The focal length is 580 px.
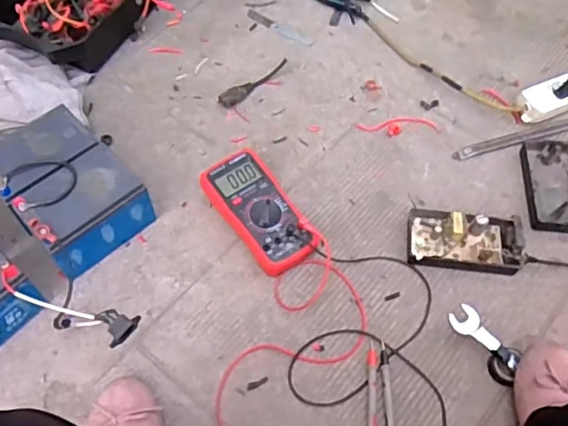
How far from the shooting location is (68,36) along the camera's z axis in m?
0.993

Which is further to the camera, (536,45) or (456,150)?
(536,45)

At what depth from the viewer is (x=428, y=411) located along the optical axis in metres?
0.709

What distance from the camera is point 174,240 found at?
0.832 meters

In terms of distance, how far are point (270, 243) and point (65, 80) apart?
467mm

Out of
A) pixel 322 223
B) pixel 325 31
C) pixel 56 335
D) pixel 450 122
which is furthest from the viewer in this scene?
pixel 325 31

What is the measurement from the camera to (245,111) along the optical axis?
3.120 ft

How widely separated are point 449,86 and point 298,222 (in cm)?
38.6

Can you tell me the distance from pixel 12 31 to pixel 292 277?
2.133ft

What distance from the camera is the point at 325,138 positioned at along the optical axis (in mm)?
934

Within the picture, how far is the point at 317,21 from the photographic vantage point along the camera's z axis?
1.062 m

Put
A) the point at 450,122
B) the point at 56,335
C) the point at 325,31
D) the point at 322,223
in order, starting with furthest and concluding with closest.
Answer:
1. the point at 325,31
2. the point at 450,122
3. the point at 322,223
4. the point at 56,335

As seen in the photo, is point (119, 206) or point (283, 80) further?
point (283, 80)

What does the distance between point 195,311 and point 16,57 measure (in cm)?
56.1

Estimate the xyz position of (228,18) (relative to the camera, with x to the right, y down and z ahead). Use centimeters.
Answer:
(-10.4, -36.6, 107.8)

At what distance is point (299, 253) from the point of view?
2.575ft

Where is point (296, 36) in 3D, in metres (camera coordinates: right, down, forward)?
(0.022, -0.321, 1.048)

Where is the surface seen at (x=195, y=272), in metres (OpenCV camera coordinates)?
(-0.124, 0.083, 0.804)

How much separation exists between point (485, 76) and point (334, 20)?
28.5 centimetres

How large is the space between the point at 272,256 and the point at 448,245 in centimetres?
24.6

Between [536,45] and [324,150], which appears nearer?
[324,150]

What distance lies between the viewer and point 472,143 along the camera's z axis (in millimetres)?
923

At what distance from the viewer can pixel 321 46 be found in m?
1.034
